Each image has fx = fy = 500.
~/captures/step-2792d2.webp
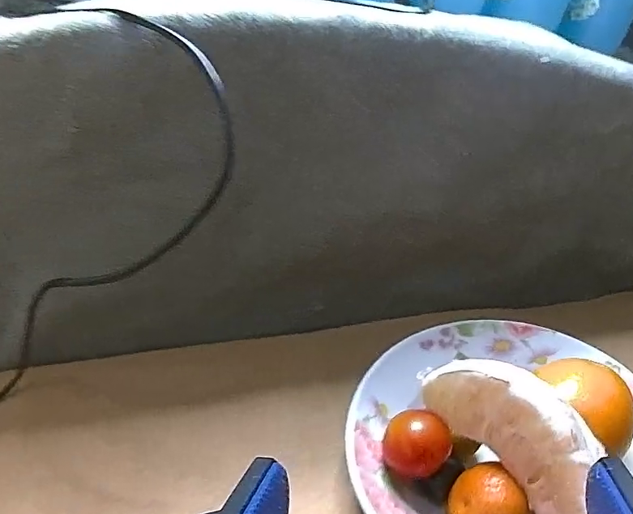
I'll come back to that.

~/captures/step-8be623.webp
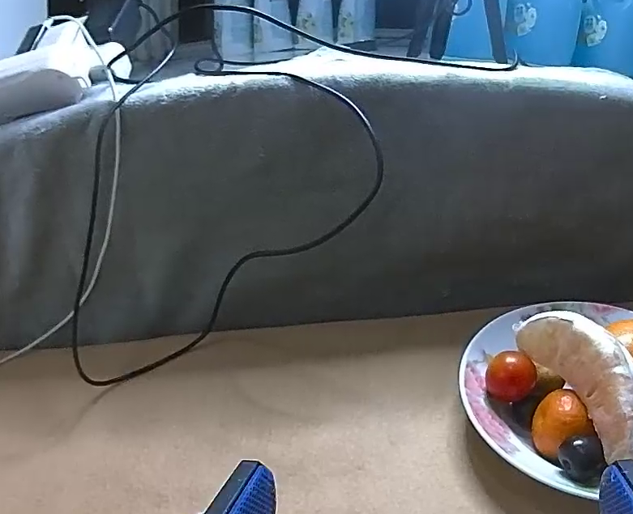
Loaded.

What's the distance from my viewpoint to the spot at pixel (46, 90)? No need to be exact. 321 mm
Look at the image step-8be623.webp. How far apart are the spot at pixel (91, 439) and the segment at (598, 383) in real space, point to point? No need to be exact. 311 mm
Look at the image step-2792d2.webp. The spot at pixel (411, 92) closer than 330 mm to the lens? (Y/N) Y
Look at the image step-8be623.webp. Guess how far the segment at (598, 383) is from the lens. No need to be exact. 215 mm
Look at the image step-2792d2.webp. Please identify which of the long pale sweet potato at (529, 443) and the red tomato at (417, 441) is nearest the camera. The long pale sweet potato
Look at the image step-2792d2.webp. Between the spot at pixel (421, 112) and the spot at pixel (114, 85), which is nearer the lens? The spot at pixel (114, 85)
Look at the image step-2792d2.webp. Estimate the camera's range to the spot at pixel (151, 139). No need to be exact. 221 mm
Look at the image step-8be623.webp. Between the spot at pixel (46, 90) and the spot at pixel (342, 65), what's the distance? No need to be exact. 221 mm
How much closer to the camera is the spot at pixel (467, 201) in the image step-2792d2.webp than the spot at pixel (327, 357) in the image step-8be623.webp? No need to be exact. 66 mm
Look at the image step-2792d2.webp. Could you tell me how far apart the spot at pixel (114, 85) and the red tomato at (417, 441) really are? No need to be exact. 203 mm
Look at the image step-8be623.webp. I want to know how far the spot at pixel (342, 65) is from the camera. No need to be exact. 326 mm
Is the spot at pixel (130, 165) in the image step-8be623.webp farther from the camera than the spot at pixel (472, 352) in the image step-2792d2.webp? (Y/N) Y
